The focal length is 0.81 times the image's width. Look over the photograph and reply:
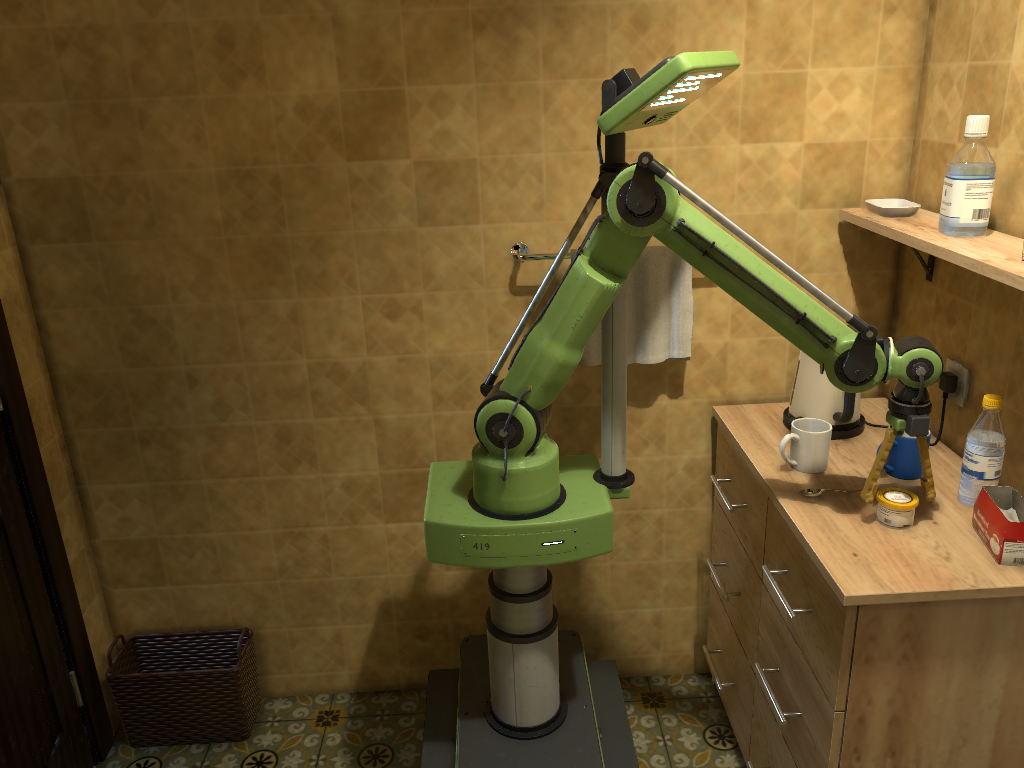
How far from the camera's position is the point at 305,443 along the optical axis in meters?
2.125

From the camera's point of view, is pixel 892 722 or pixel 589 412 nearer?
pixel 892 722

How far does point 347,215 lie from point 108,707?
1483mm

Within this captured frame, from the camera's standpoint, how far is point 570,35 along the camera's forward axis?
1815 mm

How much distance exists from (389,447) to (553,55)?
101.6 cm

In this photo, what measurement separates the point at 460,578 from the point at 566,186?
1078 mm

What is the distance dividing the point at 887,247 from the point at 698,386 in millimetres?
553

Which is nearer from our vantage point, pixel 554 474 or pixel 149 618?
pixel 554 474

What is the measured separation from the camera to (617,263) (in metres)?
1.518

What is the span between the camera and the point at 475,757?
183.9 centimetres

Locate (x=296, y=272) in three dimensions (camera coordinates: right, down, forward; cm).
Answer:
(-50.8, -26.3, 197.4)

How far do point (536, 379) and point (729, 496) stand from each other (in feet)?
2.377

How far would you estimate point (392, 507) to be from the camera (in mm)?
2196

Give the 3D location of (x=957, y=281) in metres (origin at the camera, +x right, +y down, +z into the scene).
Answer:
(0.939, -0.216, 1.763)

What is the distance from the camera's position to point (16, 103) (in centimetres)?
182.5

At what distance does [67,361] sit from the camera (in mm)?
2030

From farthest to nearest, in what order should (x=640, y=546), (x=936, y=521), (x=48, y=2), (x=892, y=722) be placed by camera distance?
(x=640, y=546) > (x=48, y=2) > (x=936, y=521) > (x=892, y=722)

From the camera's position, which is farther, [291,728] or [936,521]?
[291,728]

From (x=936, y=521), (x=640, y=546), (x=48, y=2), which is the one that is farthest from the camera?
(x=640, y=546)

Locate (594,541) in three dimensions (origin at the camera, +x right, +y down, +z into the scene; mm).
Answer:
(165, 314, 1669)

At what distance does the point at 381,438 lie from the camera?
212.7 centimetres

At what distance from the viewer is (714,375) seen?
82.62 inches

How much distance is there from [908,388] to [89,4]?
5.883 feet
